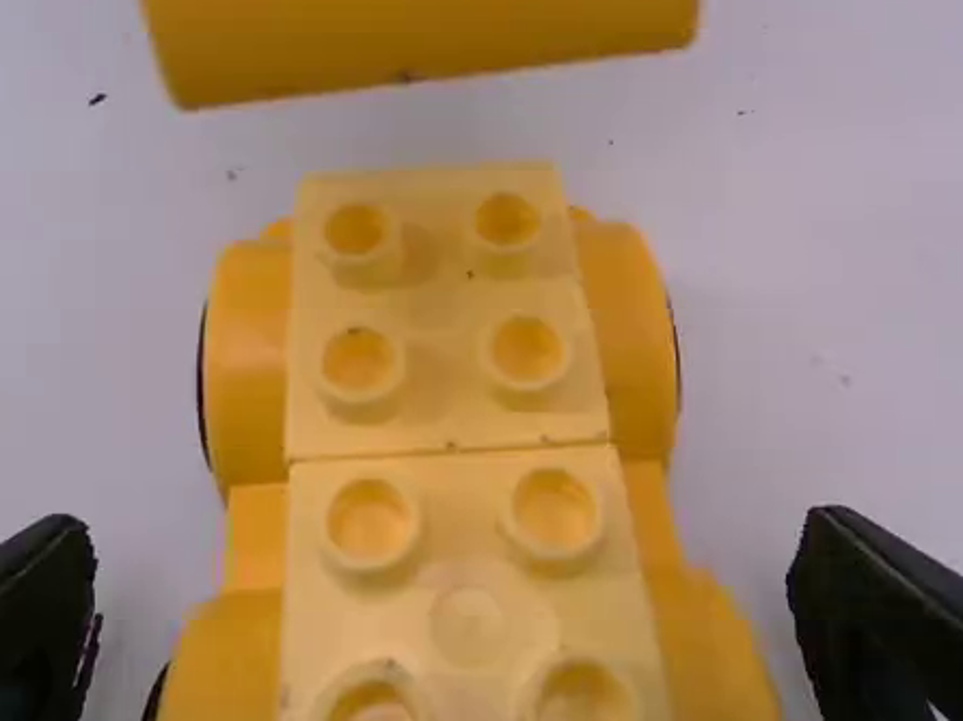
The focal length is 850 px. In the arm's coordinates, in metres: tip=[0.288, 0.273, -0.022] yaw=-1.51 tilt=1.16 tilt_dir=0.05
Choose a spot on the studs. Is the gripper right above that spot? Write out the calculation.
Studs: at (361, 361)
Going straight down, the gripper lands at: (449, 559)
Offset right in the image ≈ -0.008 m
Offset up in the image ≈ 0.013 m
Image right, in the arm's axes = (cos(yaw), sin(yaw)) = (cos(-1.51), sin(-1.51)) = (0.061, -0.998)
Image up, in the arm's axes = (-sin(yaw), cos(yaw)) = (0.998, 0.061)
Move = offset right · image right + offset up · image up = -0.008 · (0.061, -0.998) + 0.013 · (0.998, 0.061) = (0.012, 0.009) m
Goal = tip + move = (0.288, 0.273) + (0.012, 0.009) = (0.300, 0.282) m
Length of the move = √(0.012² + 0.009²) = 0.015 m
Lined up (within 0.02 m)? 0.015 < 0.02, so yes
